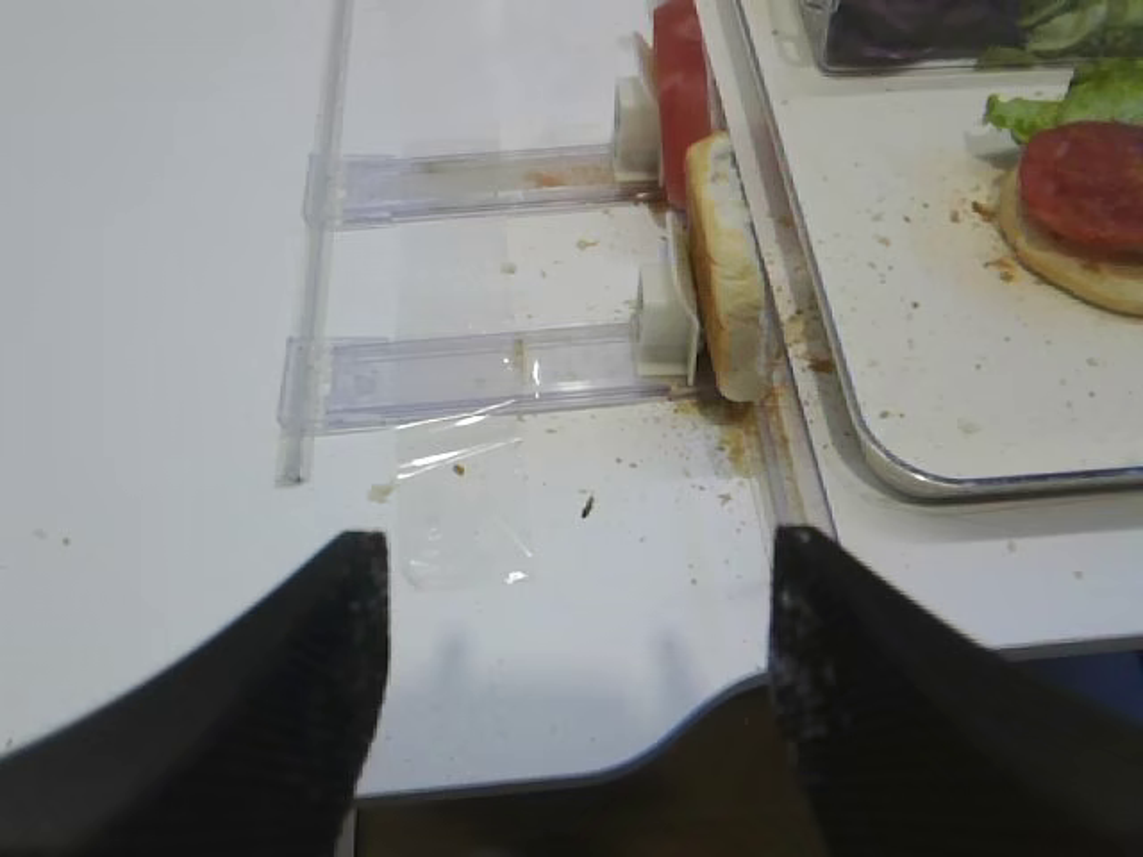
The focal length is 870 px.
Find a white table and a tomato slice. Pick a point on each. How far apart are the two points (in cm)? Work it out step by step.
White table: pixel (163, 268), depth ≈ 36.3 cm
Tomato slice: pixel (677, 81), depth ≈ 32.1 cm
Gap across the image ≈ 21.6 cm
Depth gap = 36.3 - 32.1 = 4.2 cm
Distance = √(gap across the image² + depth gap²) = √(21.6² + 4.2²) = 22.0 cm
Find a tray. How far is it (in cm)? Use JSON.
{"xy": [893, 468], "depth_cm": 29.6}
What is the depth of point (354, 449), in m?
0.314
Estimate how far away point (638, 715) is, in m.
0.262
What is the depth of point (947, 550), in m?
0.288
